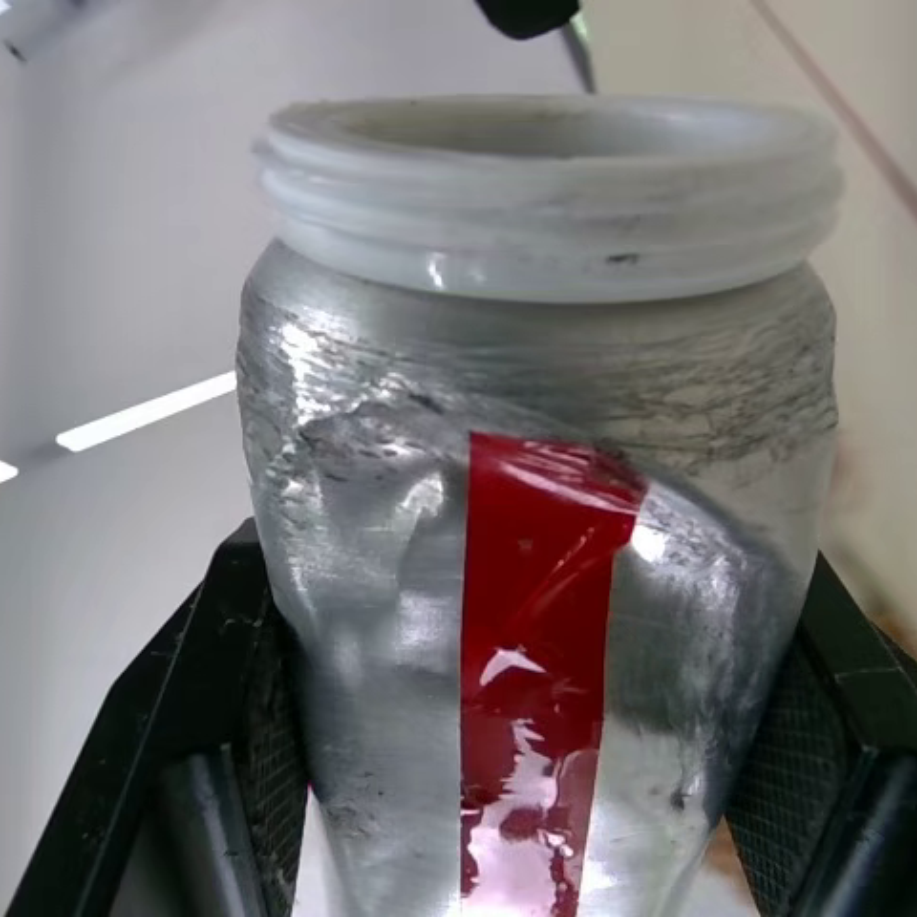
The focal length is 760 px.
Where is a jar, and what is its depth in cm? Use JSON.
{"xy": [532, 575], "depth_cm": 5.7}
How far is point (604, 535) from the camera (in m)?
0.056
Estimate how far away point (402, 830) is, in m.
0.073
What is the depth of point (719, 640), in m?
0.060
